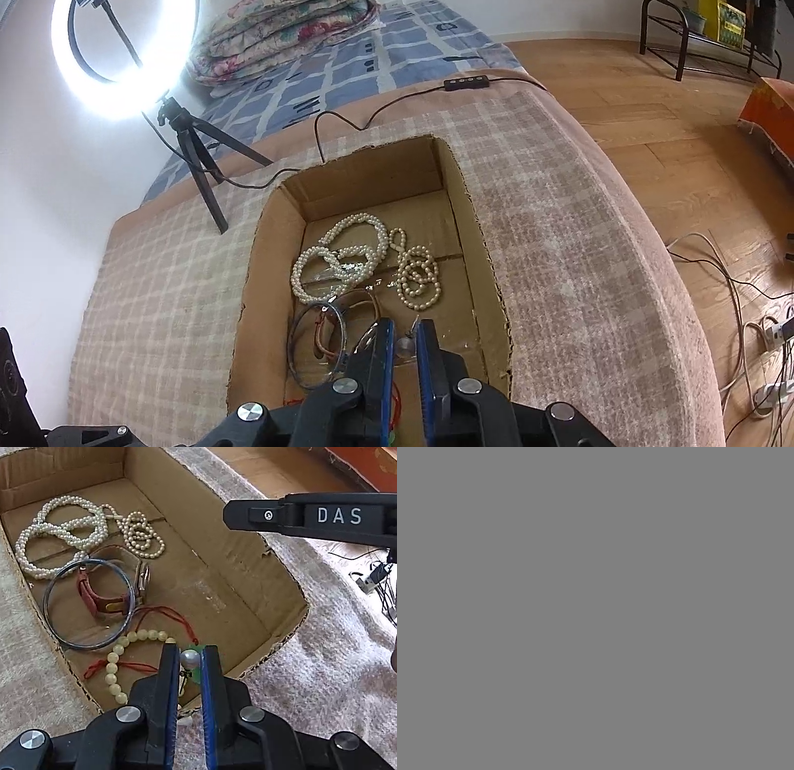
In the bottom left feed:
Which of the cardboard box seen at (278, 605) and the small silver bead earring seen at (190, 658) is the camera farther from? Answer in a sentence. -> Checking the cardboard box seen at (278, 605) against the small silver bead earring seen at (190, 658), the farther from the camera turns out to be the cardboard box.
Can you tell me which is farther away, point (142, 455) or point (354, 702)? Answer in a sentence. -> Comparing point (354, 702) and point (142, 455), the more distant object is point (142, 455).
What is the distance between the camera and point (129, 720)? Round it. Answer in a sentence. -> Point (129, 720) is at a depth of 3 inches.
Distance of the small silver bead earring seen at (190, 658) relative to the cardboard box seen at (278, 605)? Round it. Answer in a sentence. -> A straight line from the cardboard box seen at (278, 605) to the small silver bead earring seen at (190, 658) would be 6 inches long.
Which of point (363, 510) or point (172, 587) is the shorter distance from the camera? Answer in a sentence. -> Of the two, point (363, 510) and point (172, 587), the one nearest the camera is point (363, 510).
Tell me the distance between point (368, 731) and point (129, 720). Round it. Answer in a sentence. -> distance from point (368, 731) to point (129, 720) is roughly 10 inches
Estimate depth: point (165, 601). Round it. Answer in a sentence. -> Looking through the camera, point (165, 601) is about 10 inches away.
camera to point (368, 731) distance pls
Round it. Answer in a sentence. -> From where the picture was taken, point (368, 731) is about 10 inches away.
